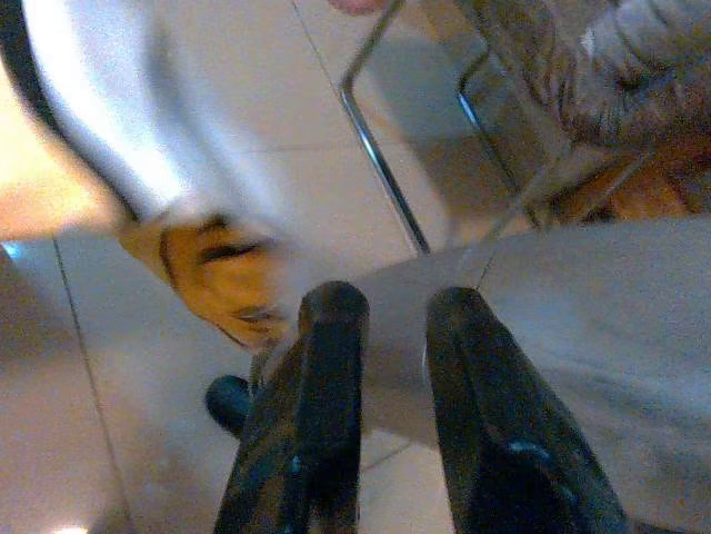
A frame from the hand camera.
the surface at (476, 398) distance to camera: 6 centimeters
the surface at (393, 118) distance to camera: 103 centimeters
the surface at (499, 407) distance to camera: 6 centimeters
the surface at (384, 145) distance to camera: 98 centimeters
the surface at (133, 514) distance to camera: 53 centimeters
